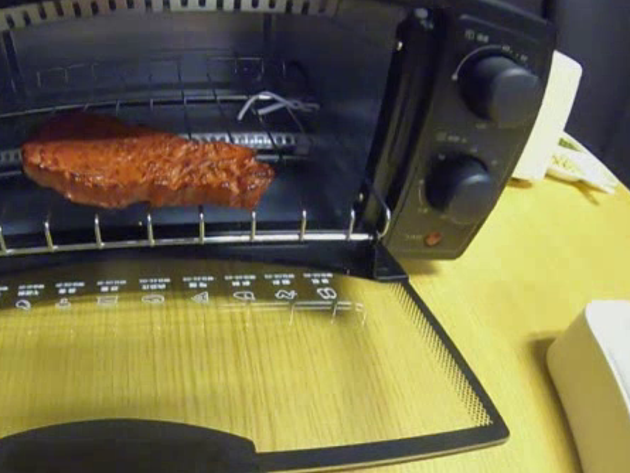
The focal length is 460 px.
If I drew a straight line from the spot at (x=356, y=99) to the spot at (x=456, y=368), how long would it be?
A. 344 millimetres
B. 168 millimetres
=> B. 168 millimetres
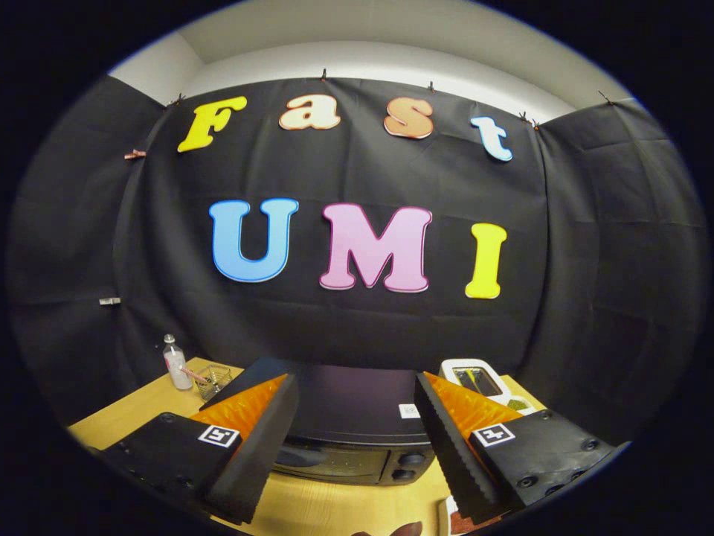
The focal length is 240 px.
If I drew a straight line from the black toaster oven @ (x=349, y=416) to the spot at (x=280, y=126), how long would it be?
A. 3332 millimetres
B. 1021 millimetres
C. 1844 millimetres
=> B. 1021 millimetres
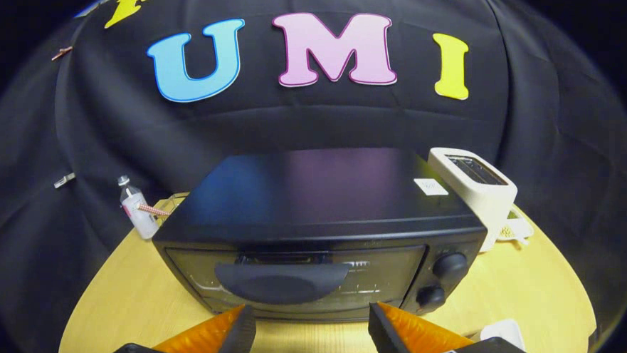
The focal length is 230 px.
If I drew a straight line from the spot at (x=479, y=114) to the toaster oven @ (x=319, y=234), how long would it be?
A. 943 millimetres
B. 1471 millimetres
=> A. 943 millimetres
